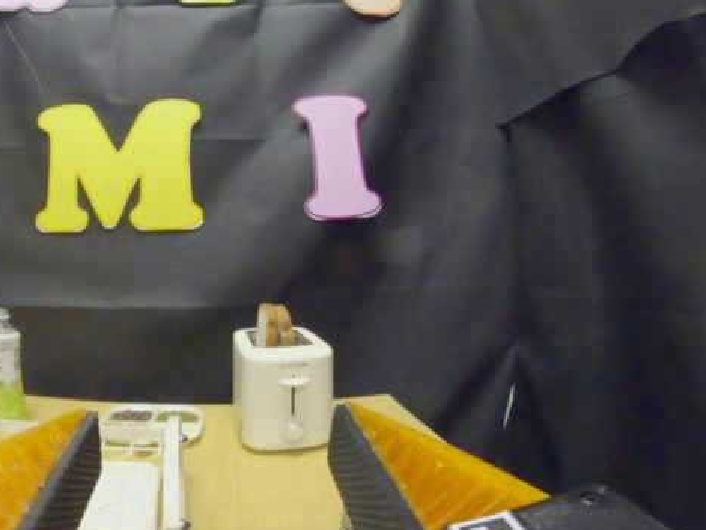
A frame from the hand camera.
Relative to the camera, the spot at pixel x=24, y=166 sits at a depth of 77.9 cm.
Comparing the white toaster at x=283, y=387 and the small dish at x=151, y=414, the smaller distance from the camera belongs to the white toaster.
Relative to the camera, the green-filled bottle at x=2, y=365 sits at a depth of 55.2 cm.
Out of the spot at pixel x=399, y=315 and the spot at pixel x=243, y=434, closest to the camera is the spot at pixel x=243, y=434.
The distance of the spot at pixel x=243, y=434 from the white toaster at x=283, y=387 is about 9.2 cm.
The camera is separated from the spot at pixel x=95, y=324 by 82.5 cm.
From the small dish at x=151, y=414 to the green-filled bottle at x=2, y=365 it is 24.8 cm.
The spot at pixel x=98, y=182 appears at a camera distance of 83.3 cm.
